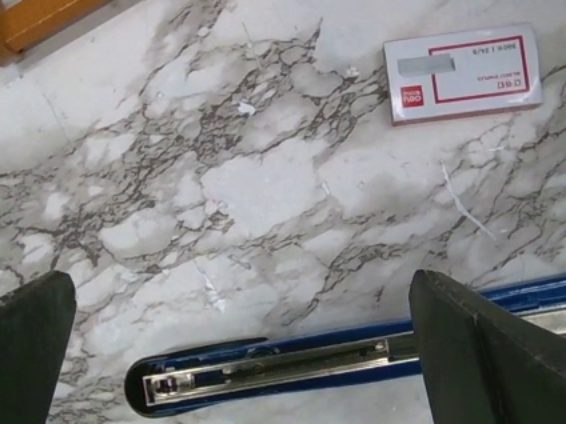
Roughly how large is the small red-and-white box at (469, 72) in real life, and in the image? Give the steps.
Real size: about 6.7 cm
Opposite edges: (389, 83), (537, 64)
Size in pixels = sqrt((537 - 389)^2 + (83 - 64)^2) = 149 px
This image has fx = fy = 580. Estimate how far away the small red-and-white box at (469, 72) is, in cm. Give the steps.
Depth = focal length * real size / size in pixels = 580 * 6.7 / 149 = 26.1 cm
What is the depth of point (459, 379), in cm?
11.3
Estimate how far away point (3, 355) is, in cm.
10.8
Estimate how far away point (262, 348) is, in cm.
25.6
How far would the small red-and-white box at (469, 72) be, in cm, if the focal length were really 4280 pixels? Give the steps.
Depth = focal length * real size / size in pixels = 4280 * 6.7 / 149 = 192.5 cm
